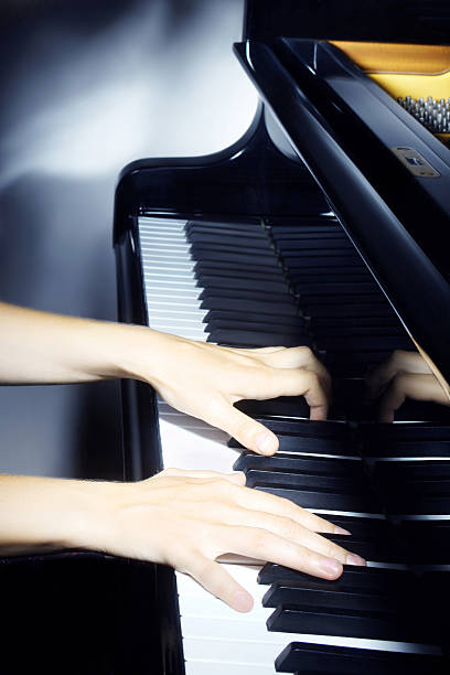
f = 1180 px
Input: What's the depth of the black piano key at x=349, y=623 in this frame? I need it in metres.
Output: 0.620 m
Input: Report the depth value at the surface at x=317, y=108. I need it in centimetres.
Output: 89.5 cm
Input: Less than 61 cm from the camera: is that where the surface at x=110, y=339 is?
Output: no
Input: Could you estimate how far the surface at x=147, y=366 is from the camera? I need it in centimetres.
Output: 82.8 cm
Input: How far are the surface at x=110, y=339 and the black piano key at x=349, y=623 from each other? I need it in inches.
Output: 12.4 in
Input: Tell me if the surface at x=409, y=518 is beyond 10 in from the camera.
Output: yes
